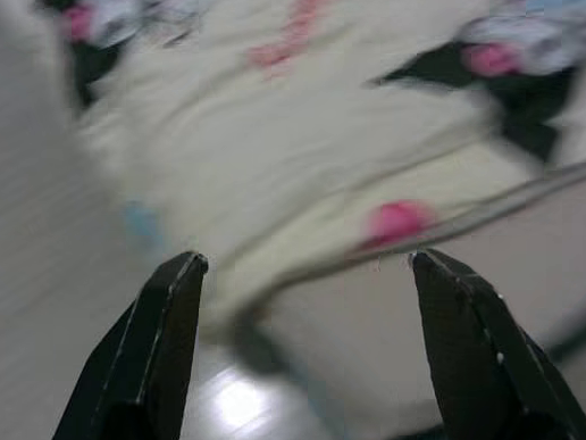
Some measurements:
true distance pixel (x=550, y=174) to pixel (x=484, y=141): 5.9 cm
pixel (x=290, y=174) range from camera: 37.6 cm
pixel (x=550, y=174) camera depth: 38.5 cm
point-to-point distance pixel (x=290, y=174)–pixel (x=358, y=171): 5.4 cm
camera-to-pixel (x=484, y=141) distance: 38.8 cm
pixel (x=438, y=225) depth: 37.3 cm
